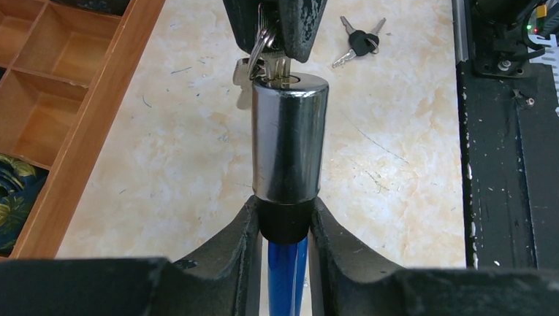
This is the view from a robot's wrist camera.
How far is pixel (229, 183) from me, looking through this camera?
334 millimetres
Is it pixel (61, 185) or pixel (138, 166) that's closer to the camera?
pixel (61, 185)
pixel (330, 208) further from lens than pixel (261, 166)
yes
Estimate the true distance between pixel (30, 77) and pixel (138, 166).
136 millimetres
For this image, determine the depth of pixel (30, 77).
321 millimetres
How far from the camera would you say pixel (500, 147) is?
353 millimetres
